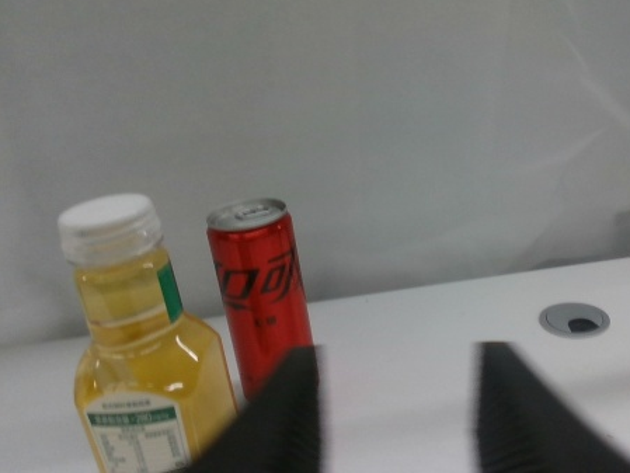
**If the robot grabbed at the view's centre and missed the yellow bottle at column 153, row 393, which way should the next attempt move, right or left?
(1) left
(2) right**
1

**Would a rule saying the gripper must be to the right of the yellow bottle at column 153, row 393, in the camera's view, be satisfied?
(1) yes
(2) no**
1

